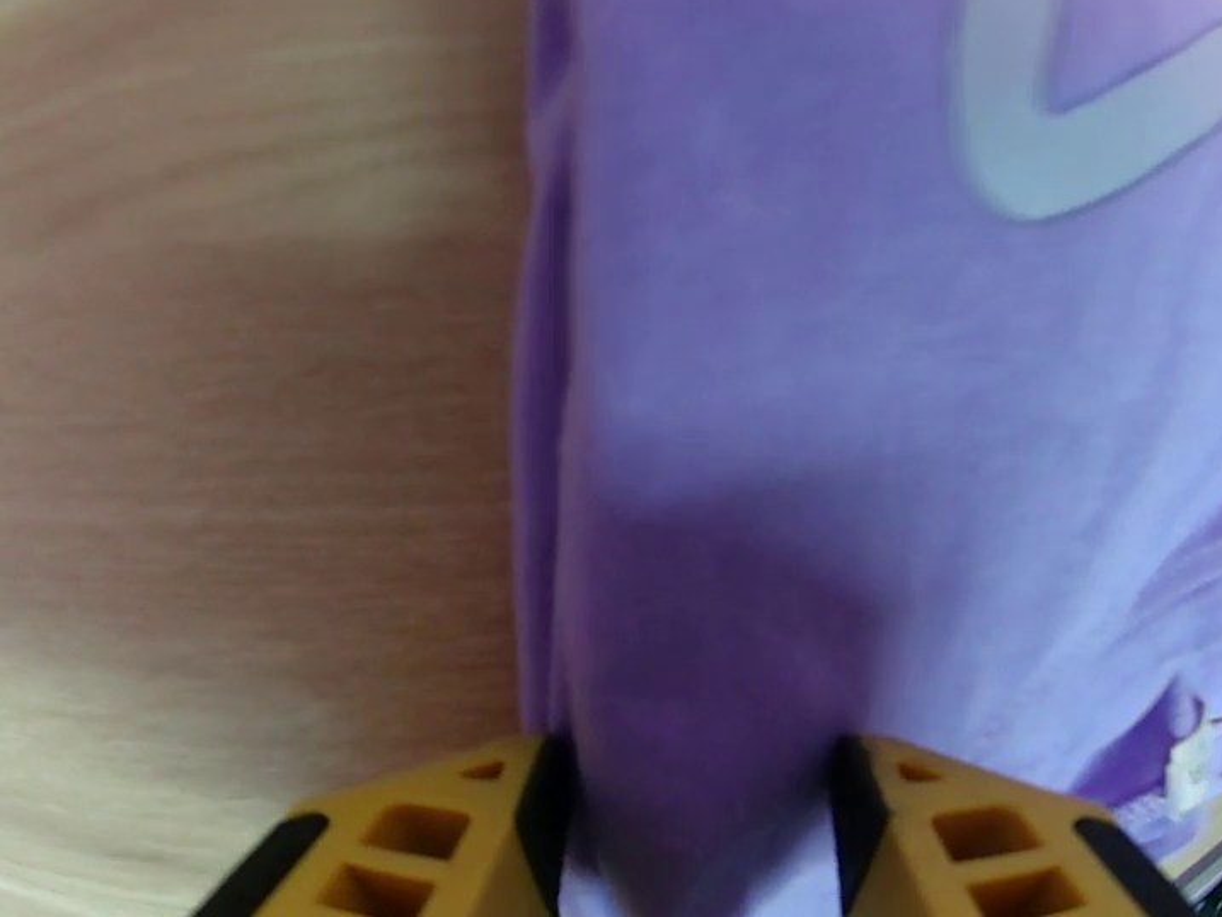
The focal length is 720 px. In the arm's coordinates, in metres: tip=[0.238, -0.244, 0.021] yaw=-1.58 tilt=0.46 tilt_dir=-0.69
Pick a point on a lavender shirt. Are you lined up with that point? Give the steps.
Lavender shirt: pixel (945, 317)
Going straight down, the gripper lands at: (694, 740)
Error right in the picture ≈ 0.039 m
Error up in the picture ≈ 0.060 m
Picture right, in the arm's axes = (cos(yaw), sin(yaw)) = (cos(-1.58), sin(-1.58)) = (-0.009, -1.000)
Picture up, in the arm's axes = (-sin(yaw), cos(yaw)) = (1.000, -0.009)
Move = error right × picture right + error up × picture up = 0.039 × (-0.009, -1.000) + 0.060 × (1.000, -0.009) = (0.060, -0.040) m
Goal = tip + move = (0.238, -0.244) + (0.060, -0.040) = (0.298, -0.284) m
Distance to move = √(0.060² + (-0.040)²) = 0.072 m
Lined up (within 0.02 m)? 0.072 ≥ 0.02, so no
